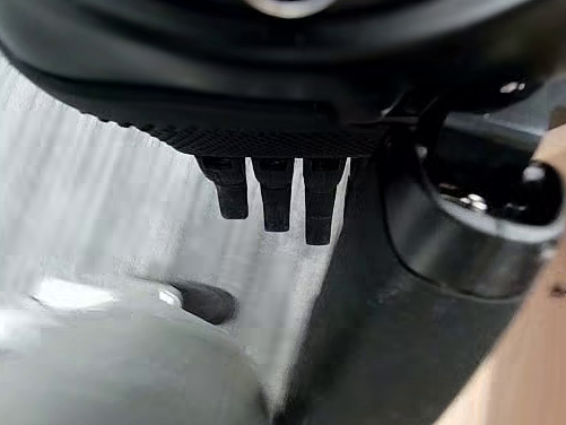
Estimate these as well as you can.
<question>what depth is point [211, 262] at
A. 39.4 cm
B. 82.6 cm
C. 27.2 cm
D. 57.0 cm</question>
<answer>D.</answer>
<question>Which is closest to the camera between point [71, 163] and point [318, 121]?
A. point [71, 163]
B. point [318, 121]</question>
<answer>B.</answer>
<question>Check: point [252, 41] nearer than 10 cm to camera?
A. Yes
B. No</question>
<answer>A.</answer>
